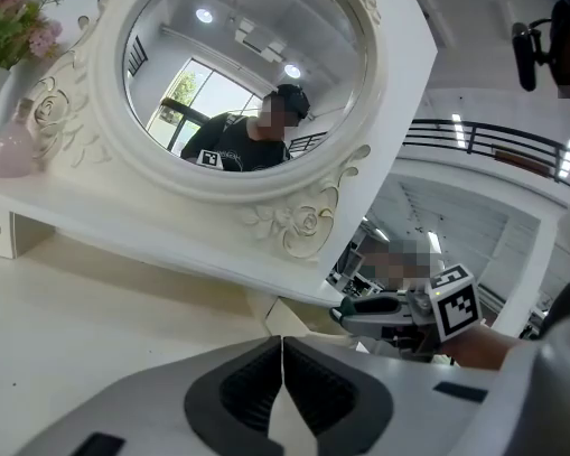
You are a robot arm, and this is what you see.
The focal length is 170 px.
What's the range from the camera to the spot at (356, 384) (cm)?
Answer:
4.2 cm
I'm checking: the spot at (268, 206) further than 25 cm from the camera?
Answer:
yes
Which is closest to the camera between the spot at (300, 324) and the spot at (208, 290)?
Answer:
the spot at (300, 324)
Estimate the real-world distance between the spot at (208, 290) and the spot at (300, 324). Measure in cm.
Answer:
17.4 cm
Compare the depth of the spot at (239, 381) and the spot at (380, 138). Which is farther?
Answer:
the spot at (380, 138)
